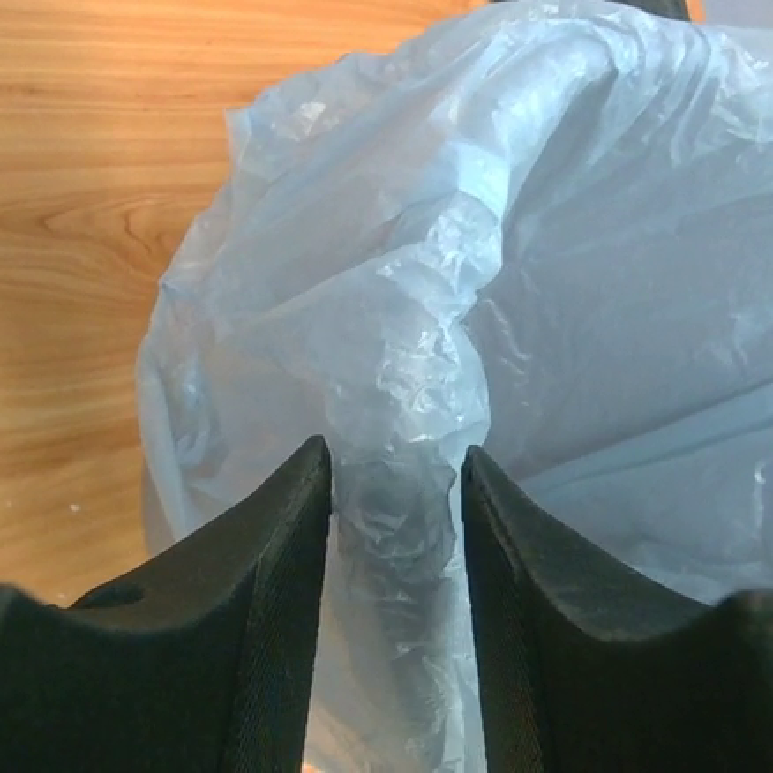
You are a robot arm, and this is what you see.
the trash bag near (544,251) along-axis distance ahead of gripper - 6.2 in.
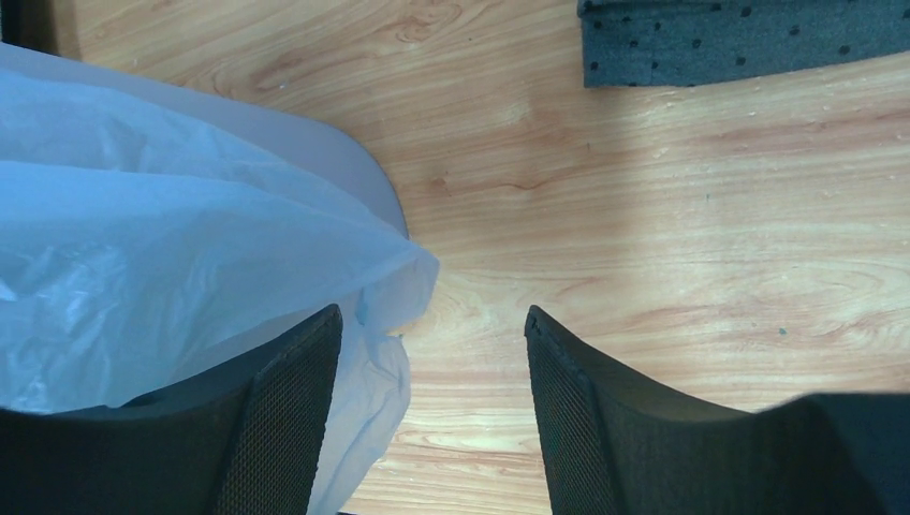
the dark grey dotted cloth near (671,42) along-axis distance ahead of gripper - 6.0 in.
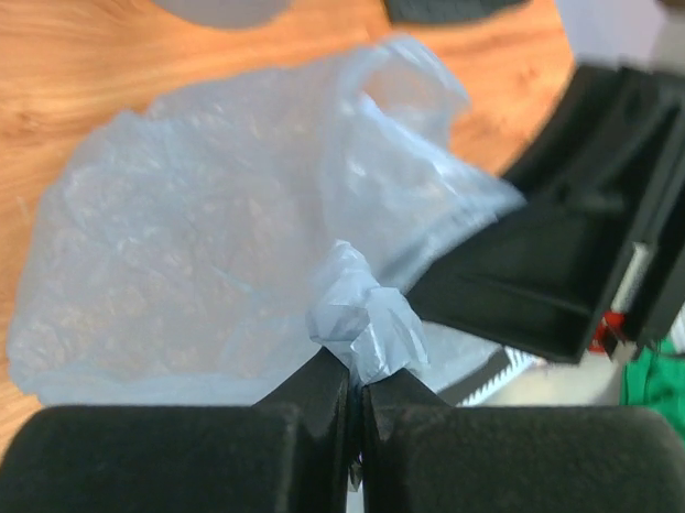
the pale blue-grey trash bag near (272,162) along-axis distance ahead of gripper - 7.4 in.
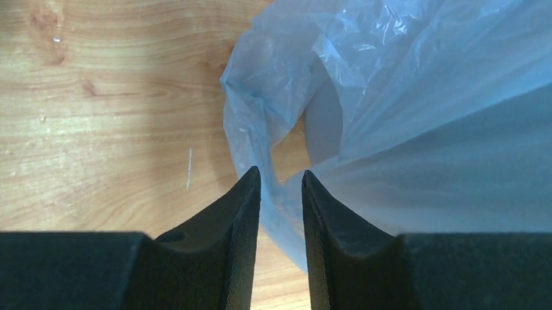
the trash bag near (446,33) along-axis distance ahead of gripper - 4.2 in.
